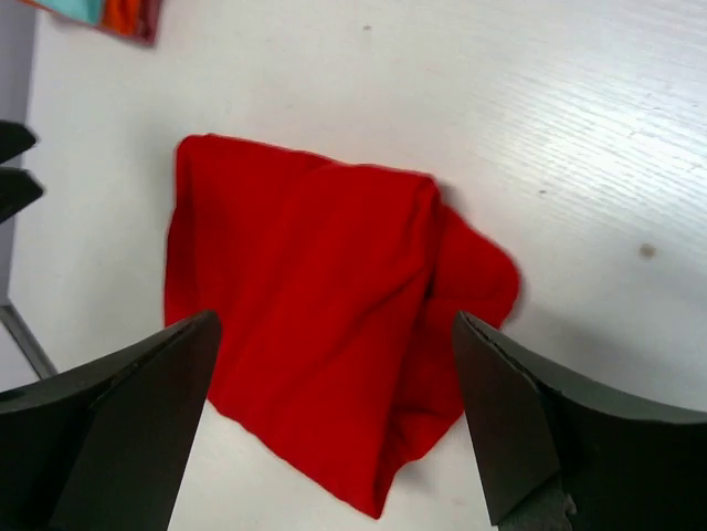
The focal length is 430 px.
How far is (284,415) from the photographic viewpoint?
0.997 ft

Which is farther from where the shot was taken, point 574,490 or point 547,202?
point 547,202

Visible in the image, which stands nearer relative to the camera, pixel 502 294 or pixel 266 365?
pixel 502 294

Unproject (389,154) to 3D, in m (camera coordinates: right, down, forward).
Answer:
(0.022, -0.074, 0.273)

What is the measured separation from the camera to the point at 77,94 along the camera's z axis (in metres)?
0.501

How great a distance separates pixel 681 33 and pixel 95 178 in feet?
1.764

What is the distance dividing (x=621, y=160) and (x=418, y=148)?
0.354ft

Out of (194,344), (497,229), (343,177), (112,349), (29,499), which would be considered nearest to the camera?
(29,499)

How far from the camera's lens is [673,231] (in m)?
0.193

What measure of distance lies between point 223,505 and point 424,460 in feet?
0.768

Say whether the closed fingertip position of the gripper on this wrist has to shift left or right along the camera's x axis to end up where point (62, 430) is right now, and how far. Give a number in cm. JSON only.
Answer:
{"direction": "left", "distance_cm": 4.1}

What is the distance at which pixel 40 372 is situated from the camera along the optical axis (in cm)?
62.6

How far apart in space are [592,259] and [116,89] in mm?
476

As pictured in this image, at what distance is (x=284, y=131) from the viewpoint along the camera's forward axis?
0.321 m

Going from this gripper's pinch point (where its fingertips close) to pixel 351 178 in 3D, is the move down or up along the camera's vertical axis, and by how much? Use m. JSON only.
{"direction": "up", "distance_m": 0.074}

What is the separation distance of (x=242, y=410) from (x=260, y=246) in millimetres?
127

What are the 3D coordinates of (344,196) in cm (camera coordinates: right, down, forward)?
(-0.6, -4.7, 26.9)

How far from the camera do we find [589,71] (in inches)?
8.12

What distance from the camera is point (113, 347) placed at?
50.6 cm

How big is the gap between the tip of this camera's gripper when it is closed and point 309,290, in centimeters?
13.7

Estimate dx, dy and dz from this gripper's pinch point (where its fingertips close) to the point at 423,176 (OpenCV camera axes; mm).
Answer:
(45, -70, 91)

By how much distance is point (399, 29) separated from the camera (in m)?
0.261

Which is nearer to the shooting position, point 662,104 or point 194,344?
point 194,344

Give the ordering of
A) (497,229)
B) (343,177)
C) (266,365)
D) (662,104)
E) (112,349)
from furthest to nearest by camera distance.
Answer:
(112,349) → (266,365) → (343,177) → (497,229) → (662,104)

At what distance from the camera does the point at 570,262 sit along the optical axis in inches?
8.62

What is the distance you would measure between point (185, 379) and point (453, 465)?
0.204 metres

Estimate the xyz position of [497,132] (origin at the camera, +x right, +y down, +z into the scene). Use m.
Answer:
(0.078, -0.076, 0.234)
